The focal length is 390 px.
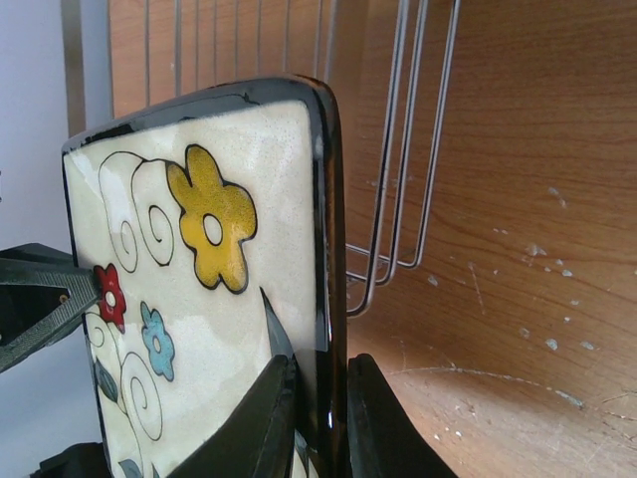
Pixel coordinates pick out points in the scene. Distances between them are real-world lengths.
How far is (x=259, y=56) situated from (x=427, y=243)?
20.6cm

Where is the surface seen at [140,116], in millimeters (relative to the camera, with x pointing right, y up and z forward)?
(-65, 45, 142)

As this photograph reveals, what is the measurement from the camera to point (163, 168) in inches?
5.29

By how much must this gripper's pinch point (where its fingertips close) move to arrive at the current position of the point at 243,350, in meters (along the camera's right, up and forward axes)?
(-0.024, -0.001, 0.021)

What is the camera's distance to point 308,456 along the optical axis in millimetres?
90

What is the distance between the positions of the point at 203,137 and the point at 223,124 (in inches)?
0.47

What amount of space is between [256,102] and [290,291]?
0.143ft

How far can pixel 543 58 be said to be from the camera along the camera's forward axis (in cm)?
16.6

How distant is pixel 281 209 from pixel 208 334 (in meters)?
0.066

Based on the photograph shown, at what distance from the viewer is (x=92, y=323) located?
0.236m

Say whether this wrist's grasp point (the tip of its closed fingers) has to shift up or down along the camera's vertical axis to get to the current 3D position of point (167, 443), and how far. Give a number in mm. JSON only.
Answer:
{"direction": "down", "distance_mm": 64}

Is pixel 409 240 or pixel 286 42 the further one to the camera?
pixel 286 42

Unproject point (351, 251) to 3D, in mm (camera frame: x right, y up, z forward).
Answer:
(22, -10, 260)

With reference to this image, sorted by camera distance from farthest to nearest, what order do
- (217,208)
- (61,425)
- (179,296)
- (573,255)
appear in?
(61,425) → (573,255) → (179,296) → (217,208)

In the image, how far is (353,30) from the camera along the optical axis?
23.9 centimetres

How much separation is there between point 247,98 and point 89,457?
54.8 cm

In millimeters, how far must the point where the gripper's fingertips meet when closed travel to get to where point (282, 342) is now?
12

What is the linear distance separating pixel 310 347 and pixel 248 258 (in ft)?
0.101

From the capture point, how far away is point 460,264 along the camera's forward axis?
0.673 ft

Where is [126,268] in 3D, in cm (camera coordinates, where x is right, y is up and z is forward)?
(-9.2, -1.5, 18.7)

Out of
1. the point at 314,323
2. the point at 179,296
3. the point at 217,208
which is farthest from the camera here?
the point at 179,296

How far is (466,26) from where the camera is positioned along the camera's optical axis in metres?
0.189

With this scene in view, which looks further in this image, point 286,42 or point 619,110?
point 286,42

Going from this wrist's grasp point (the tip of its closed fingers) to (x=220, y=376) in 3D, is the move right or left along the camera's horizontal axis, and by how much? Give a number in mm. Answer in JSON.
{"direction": "left", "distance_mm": 35}

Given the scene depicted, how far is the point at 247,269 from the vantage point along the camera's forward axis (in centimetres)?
10.6

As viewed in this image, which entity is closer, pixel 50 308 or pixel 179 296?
pixel 179 296

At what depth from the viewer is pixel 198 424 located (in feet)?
0.497
